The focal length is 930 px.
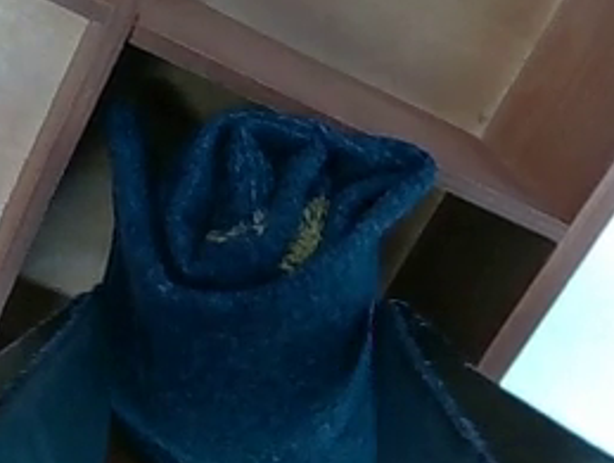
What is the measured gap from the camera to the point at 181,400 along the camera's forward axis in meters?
0.14

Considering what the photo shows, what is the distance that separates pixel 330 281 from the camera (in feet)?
0.44

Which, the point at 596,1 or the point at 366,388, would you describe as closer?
the point at 366,388

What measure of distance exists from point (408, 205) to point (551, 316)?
0.326 ft

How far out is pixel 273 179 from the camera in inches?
5.43

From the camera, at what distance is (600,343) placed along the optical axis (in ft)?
0.76

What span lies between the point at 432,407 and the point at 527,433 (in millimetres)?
11

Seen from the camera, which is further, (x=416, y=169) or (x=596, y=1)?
(x=596, y=1)

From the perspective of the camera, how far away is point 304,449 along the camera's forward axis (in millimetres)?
152

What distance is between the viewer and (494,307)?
0.561 feet

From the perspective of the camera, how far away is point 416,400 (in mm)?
110

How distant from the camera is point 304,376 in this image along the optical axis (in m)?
0.14

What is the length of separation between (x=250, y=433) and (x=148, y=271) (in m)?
0.03

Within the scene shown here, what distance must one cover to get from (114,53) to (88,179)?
57 mm

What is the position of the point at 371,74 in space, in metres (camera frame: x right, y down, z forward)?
(0.013, -0.032, 0.188)

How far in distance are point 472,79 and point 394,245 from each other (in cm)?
3.9

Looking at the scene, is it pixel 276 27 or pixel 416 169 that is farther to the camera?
pixel 276 27

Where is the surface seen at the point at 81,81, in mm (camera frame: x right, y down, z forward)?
(-33, -22, 136)

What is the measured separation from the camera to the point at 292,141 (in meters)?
0.14

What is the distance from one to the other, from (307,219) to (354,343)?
2.1cm

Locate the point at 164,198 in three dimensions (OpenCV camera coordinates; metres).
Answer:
(-0.022, -0.005, 0.140)
